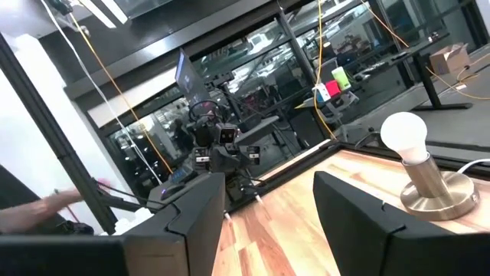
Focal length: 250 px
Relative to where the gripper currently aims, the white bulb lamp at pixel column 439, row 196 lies 26.6 cm to the right and 15.1 cm down.
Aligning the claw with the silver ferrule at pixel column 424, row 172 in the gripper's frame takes 24.3 cm to the right and 11.8 cm down.
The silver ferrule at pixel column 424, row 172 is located 35.0 cm from the end effector's fingertips.
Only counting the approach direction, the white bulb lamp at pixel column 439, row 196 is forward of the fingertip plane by 21.0 cm.
